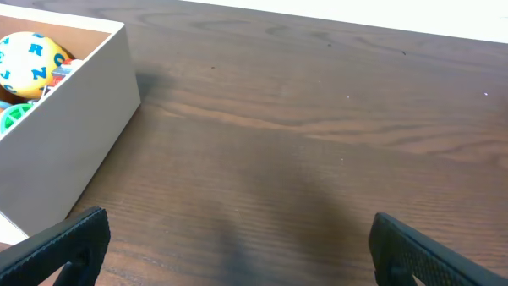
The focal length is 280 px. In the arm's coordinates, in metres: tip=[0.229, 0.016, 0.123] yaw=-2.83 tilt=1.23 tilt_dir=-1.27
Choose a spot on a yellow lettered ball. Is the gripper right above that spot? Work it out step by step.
Yellow lettered ball: pixel (28, 56)
Where the gripper would land: below the image
Error right in the image ≈ -0.193 m
Error up in the image ≈ 0.187 m
Image right, in the arm's axes = (cos(yaw), sin(yaw)) = (cos(-2.83), sin(-2.83)) = (-0.952, -0.307)
Image up, in the arm's axes = (-sin(yaw), cos(yaw)) = (0.307, -0.952)
Move = error right × image right + error up × image up = -0.193 × (-0.952, -0.307) + 0.187 × (0.307, -0.952) = (0.241, -0.119) m
Goal = tip + move = (0.229, 0.016) + (0.241, -0.119) = (0.470, -0.103) m
Distance to move = √(0.241² + (-0.119)²) = 0.269 m
Lined up (within 0.02 m)? 0.269 ≥ 0.02, so no
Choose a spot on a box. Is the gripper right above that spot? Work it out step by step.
Box: pixel (30, 176)
Where the gripper would land: below the image
Error right in the image ≈ -0.138 m
Error up in the image ≈ 0.068 m
Image right, in the arm's axes = (cos(yaw), sin(yaw)) = (cos(-2.83), sin(-2.83)) = (-0.952, -0.307)
Image up, in the arm's axes = (-sin(yaw), cos(yaw)) = (0.307, -0.952)
Move = error right × image right + error up × image up = -0.138 × (-0.952, -0.307) + 0.068 × (0.307, -0.952) = (0.152, -0.022) m
Goal = tip + move = (0.229, 0.016) + (0.152, -0.022) = (0.381, -0.006) m
Distance to move = √(0.152² + (-0.022)²) = 0.154 m
Lined up (within 0.02 m)? 0.154 ≥ 0.02, so no
